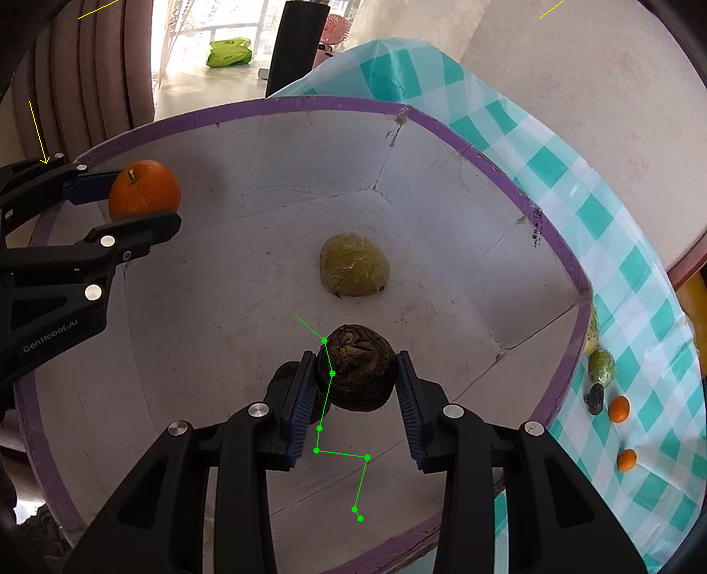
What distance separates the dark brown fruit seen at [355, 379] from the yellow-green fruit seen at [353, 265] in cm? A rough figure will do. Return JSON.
{"value_cm": 12}
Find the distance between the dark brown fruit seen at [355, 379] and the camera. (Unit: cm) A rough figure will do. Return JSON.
{"value_cm": 11}
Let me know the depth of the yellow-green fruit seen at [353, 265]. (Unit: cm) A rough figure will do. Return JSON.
{"value_cm": 22}
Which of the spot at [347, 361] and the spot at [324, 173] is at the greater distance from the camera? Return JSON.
{"value": "spot at [324, 173]"}
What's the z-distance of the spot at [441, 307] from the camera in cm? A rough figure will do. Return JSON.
{"value_cm": 25}
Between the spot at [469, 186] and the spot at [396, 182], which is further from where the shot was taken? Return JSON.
{"value": "spot at [396, 182]"}
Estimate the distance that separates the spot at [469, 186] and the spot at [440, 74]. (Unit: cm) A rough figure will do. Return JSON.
{"value_cm": 16}
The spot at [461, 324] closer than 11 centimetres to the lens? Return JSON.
{"value": false}
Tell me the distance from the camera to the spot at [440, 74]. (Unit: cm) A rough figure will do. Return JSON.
{"value_cm": 23}
